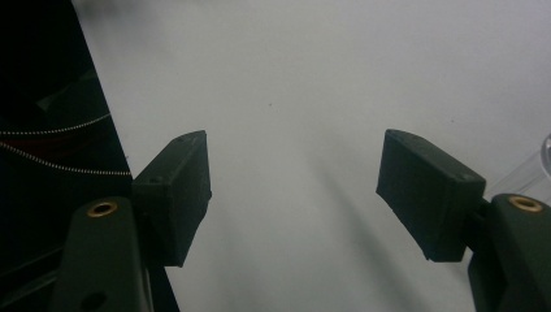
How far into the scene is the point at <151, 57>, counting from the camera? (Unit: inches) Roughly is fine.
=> I'd estimate 10 inches.
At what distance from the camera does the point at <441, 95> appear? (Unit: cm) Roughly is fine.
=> Maybe 16 centimeters.
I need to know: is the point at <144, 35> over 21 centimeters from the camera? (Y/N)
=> Y
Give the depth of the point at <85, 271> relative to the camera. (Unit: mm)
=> 54 millimeters or so.
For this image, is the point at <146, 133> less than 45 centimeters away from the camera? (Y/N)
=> Y
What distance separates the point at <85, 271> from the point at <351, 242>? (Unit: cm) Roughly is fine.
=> They're about 12 centimeters apart.
